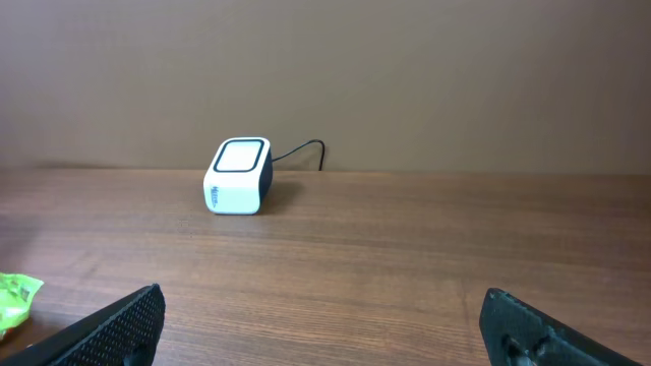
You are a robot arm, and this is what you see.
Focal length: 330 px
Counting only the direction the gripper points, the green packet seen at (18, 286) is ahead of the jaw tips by 17.3 centimeters.
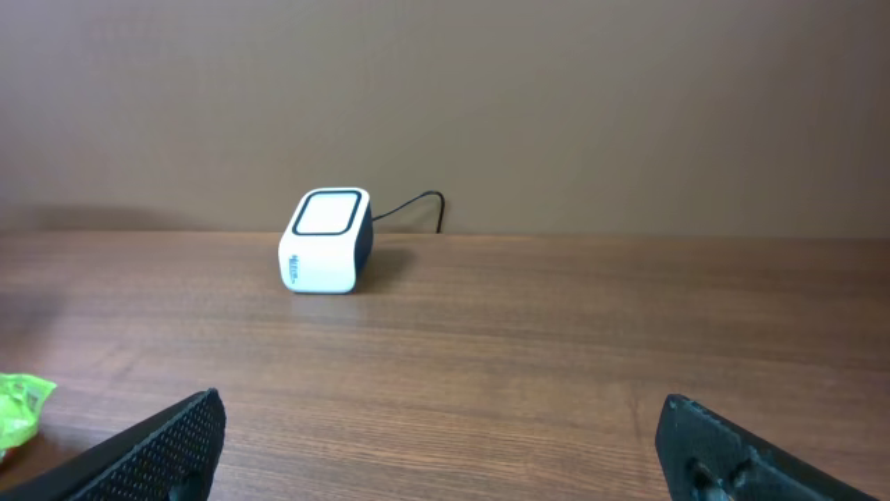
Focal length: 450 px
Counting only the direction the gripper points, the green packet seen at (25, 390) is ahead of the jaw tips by 17.3 centimeters.
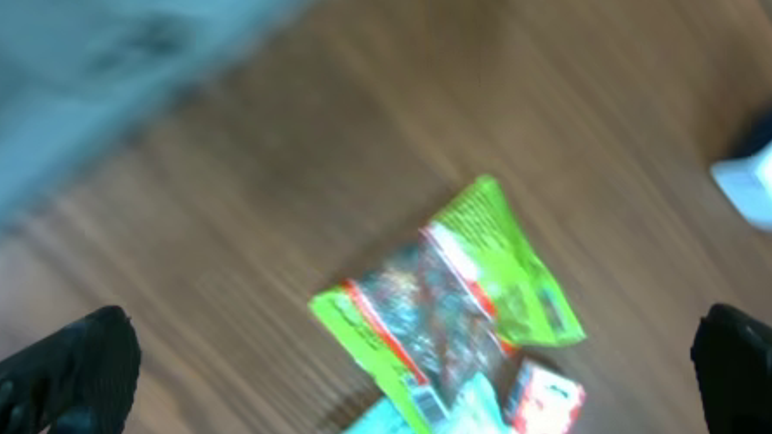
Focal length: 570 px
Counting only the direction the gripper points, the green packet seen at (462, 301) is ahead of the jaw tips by 25.4 centimeters.
